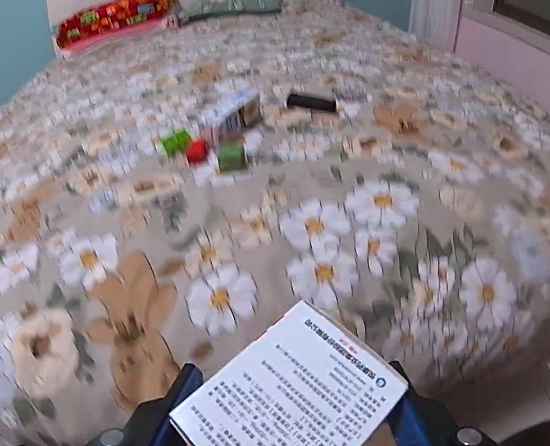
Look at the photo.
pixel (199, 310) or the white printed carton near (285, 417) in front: white printed carton near (285, 417)
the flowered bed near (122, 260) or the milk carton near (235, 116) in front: flowered bed
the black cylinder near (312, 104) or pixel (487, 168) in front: pixel (487, 168)
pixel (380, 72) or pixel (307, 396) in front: pixel (307, 396)
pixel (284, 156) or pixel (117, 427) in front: pixel (117, 427)
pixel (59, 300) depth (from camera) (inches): 12.1
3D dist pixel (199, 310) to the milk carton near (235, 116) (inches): 12.7
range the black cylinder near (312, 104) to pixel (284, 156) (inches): 6.4
